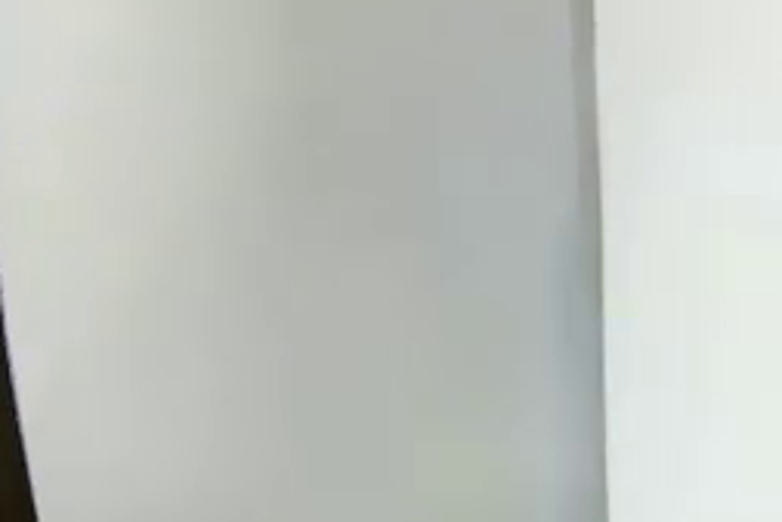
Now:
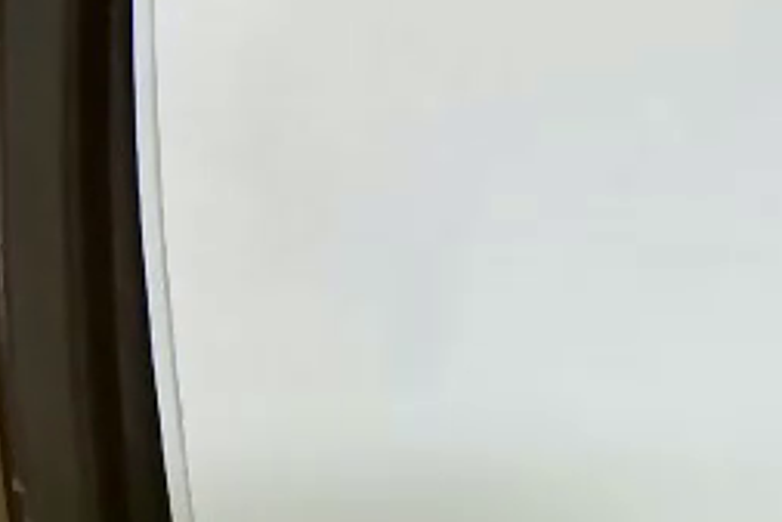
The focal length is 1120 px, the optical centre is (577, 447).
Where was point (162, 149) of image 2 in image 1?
[10, 172]
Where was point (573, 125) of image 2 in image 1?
[466, 123]
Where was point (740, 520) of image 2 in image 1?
out of view
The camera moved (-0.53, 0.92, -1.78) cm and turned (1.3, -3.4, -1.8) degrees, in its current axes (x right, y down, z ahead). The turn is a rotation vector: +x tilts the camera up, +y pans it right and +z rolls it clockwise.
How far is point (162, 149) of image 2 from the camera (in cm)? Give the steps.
Match in image 1: (10, 172)
Lens distortion: too large to triangulate
Depth ≈ 16.7 cm
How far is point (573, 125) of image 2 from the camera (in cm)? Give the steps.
Match in image 1: (466, 123)
Lens distortion: too large to triangulate
Depth ≈ 19.6 cm
